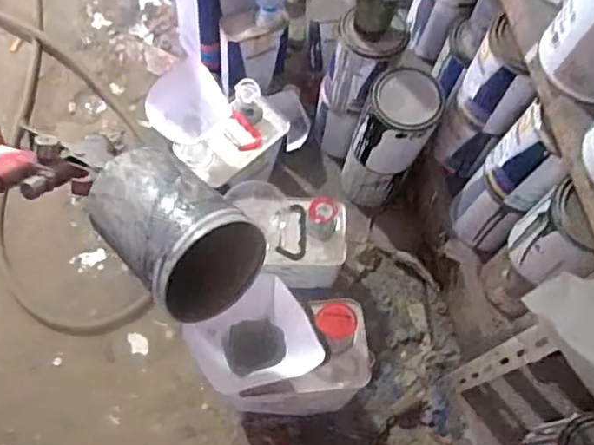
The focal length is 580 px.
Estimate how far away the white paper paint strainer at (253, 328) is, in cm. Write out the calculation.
Edges: (202, 376), (305, 307)
True size: about 12.0 cm
Size in the image = sqrt((305 - 202)^2 + (376 - 307)^2) = 124 px
Distance from the camera = focal length * true size / size in the image = 580 * 12.0 / 124 = 56.1 cm
